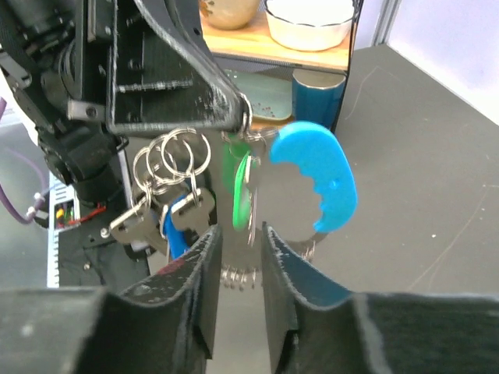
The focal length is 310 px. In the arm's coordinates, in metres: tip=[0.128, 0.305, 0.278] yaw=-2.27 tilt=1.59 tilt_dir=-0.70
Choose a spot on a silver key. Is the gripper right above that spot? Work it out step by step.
Silver key: pixel (189, 216)
Spot straight below the gripper: (243, 358)
Offset right in the image ≈ -0.025 m
Offset up in the image ≈ 0.005 m
Image right, in the arm's axes = (cos(yaw), sin(yaw)) = (cos(-2.27), sin(-2.27)) = (-0.644, -0.765)
Image up, in the arm's axes = (-sin(yaw), cos(yaw)) = (0.765, -0.644)
Move = offset right * image right + offset up * image up = -0.025 * (-0.644, -0.765) + 0.005 * (0.765, -0.644) = (0.020, 0.016) m
Target = tip + move = (0.128, 0.305) + (0.020, 0.016) = (0.148, 0.321) m
Length of the move = sqrt(0.020^2 + 0.016^2) = 0.026 m
Lined up (within 0.02 m)? 0.026 >= 0.02, so no
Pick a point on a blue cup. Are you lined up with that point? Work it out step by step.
Blue cup: pixel (317, 89)
Spot straight below the gripper: (243, 358)
Offset right in the image ≈ 0.112 m
Offset up in the image ≈ 0.338 m
Image right, in the arm's axes = (cos(yaw), sin(yaw)) = (cos(-2.27), sin(-2.27)) = (-0.644, -0.765)
Image up, in the arm's axes = (-sin(yaw), cos(yaw)) = (0.765, -0.644)
Move = offset right * image right + offset up * image up = 0.112 * (-0.644, -0.765) + 0.338 * (0.765, -0.644) = (0.186, -0.303) m
Target = tip + move = (0.128, 0.305) + (0.186, -0.303) = (0.314, 0.002) m
Length of the move = sqrt(0.186^2 + (-0.303)^2) = 0.356 m
Lined up (within 0.02 m)? 0.356 >= 0.02, so no
